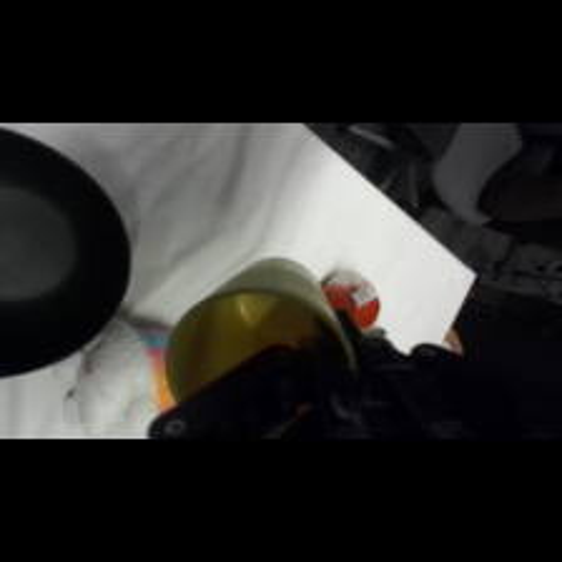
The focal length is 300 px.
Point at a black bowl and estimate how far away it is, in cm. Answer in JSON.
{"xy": [66, 254], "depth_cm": 27.0}
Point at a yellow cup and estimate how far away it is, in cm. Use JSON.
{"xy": [204, 344], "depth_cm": 15.2}
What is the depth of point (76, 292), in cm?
27.0
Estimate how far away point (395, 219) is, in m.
0.477
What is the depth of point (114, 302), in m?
0.247
